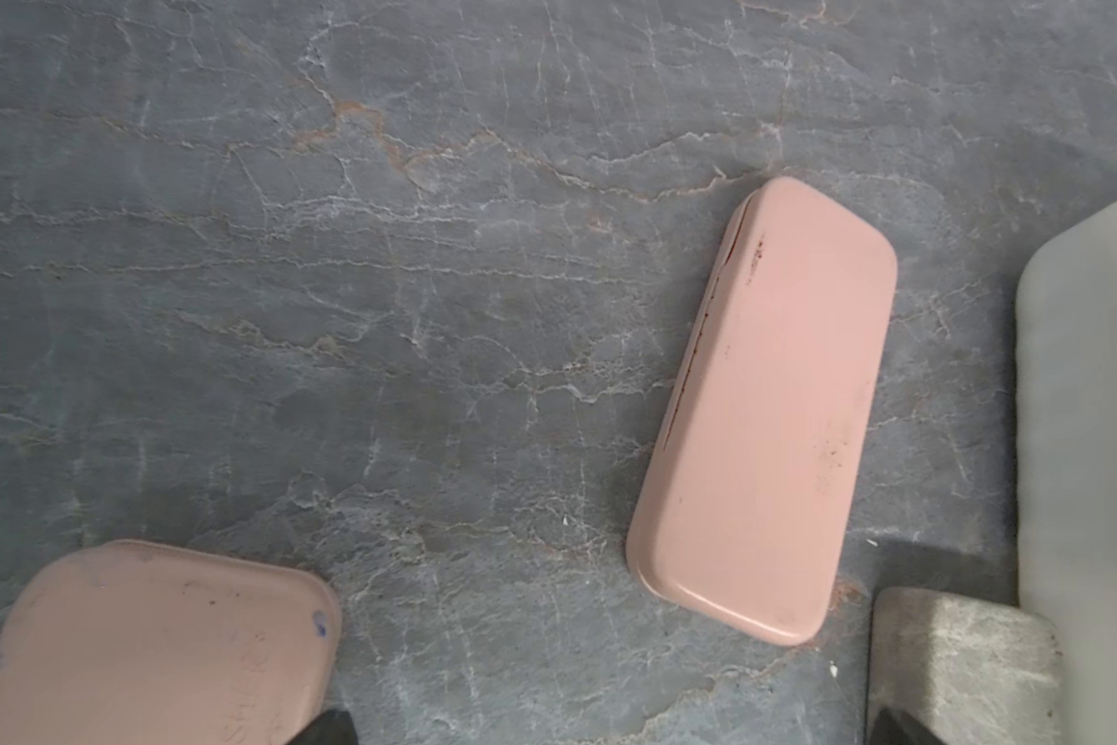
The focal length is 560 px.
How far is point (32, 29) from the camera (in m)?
0.174
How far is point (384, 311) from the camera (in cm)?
19.3
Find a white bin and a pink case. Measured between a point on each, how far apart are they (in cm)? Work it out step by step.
White bin: at (1098, 509), depth ~ 22.3 cm
Pink case: at (736, 534), depth ~ 18.8 cm
Difference in the image plane ~ 15.2 cm
Depth difference = 22.3 - 18.8 = 3.5 cm
Distance = sqrt(difference in the image plane**2 + depth difference**2) = sqrt(15.2**2 + 3.5**2) = 15.6 cm
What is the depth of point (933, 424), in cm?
26.5
